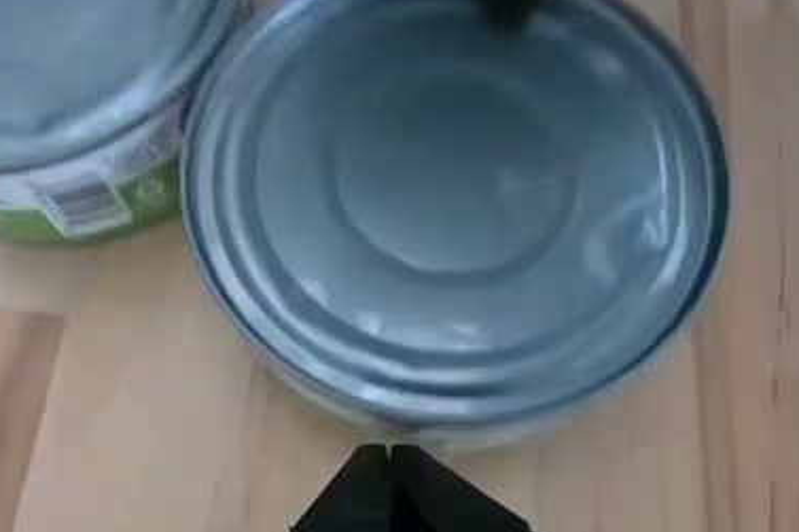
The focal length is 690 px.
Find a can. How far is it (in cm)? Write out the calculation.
Pixel: (456, 174)
Endpoints: (185, 208), (728, 208)
Size in the image = 728 - 185 = 543 px
Actual size: about 8.8 cm
Distance from the camera = focal length * actual size / size in the image = 690 * 8.8 / 543 = 11.2 cm
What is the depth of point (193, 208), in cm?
11.1
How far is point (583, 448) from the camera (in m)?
0.13
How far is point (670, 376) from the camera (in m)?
0.13
